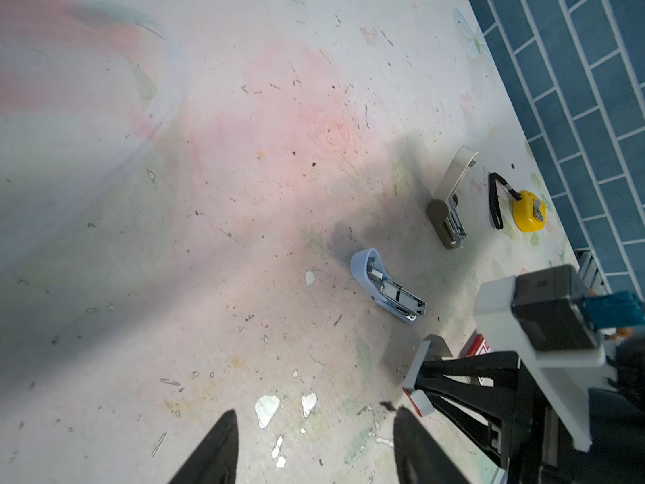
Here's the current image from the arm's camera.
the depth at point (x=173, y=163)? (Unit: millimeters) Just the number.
197

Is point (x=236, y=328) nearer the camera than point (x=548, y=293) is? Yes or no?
No

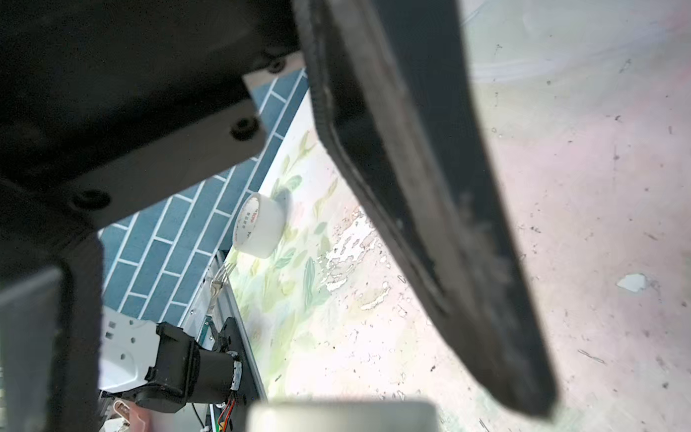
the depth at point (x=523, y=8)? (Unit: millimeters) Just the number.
312

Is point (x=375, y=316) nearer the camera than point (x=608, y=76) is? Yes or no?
No

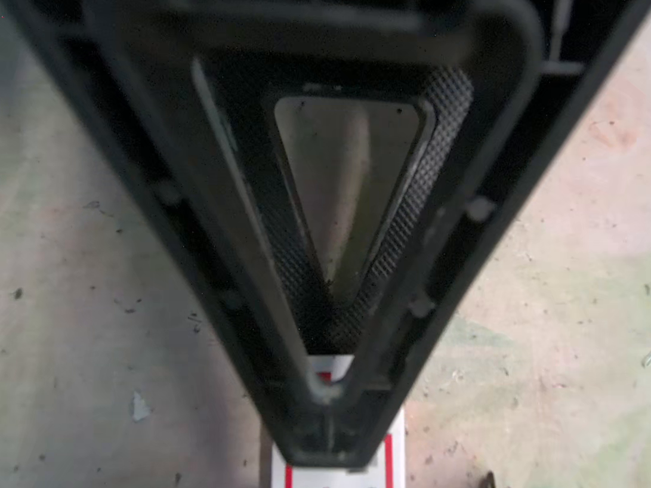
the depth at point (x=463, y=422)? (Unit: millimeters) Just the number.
97

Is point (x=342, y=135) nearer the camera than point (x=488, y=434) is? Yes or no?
No

